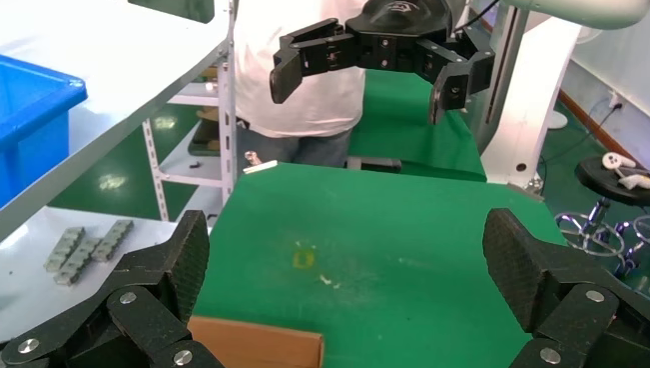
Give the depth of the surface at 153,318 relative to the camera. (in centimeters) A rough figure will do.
Roughly 10 centimetres from the viewpoint.
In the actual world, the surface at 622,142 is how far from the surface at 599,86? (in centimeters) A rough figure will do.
Looks like 52 centimetres.
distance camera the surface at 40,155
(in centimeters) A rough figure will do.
Maybe 33 centimetres.
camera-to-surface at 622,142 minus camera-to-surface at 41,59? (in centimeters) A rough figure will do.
My estimate is 231 centimetres.
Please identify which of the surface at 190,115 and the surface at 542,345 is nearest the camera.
The surface at 542,345 is the nearer one.
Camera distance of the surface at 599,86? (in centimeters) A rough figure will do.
Its depth is about 313 centimetres.
